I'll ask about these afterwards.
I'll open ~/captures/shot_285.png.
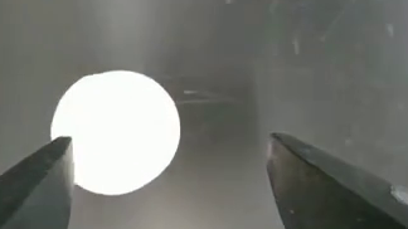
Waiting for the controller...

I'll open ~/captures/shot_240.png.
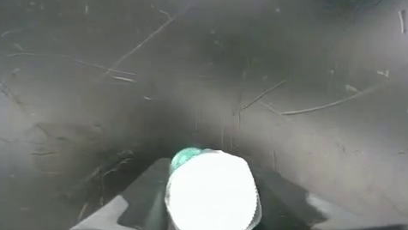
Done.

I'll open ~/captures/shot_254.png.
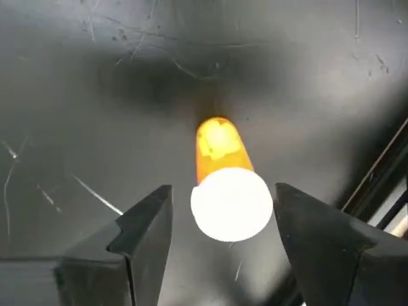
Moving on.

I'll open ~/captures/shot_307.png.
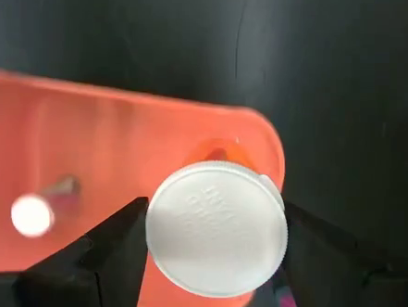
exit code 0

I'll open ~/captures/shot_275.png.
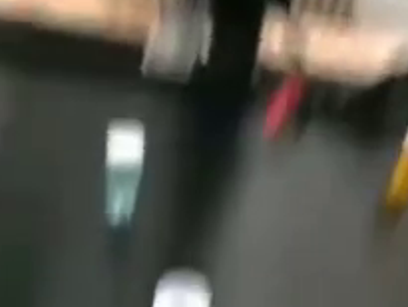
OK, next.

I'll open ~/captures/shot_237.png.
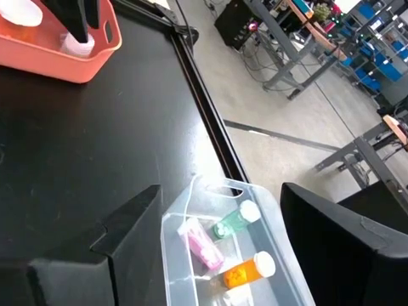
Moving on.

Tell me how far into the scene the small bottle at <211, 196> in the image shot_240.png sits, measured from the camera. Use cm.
I'd estimate 7.8cm.
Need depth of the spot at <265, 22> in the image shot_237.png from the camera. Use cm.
The spot at <265, 22> in the image shot_237.png sits about 317.0cm away.
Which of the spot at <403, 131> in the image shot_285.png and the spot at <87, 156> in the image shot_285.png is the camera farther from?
My answer is the spot at <403, 131> in the image shot_285.png.
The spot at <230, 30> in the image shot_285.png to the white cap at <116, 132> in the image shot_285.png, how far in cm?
9.9cm or so.
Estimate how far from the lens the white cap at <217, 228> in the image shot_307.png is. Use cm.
The white cap at <217, 228> in the image shot_307.png sits about 10.6cm away.
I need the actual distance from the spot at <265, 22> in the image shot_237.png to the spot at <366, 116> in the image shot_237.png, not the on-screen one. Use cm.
Roughly 274.2cm.
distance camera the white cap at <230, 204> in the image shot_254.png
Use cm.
The camera is 8.8cm from the white cap at <230, 204> in the image shot_254.png.
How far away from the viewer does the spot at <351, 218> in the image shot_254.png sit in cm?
7.5cm.
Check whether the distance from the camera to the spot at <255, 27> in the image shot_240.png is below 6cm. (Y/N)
N.
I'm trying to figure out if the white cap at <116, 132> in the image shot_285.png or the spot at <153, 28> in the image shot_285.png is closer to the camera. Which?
The nearer one is the white cap at <116, 132> in the image shot_285.png.
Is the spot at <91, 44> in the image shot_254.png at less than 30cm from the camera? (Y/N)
Y.
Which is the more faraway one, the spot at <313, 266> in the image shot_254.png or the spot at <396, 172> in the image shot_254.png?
The spot at <396, 172> in the image shot_254.png is more distant.
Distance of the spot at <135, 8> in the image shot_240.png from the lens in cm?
Approximately 14.6cm.
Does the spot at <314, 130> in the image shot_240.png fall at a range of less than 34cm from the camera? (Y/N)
Y.
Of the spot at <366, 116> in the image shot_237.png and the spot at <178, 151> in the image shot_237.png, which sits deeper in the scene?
The spot at <366, 116> in the image shot_237.png is farther.
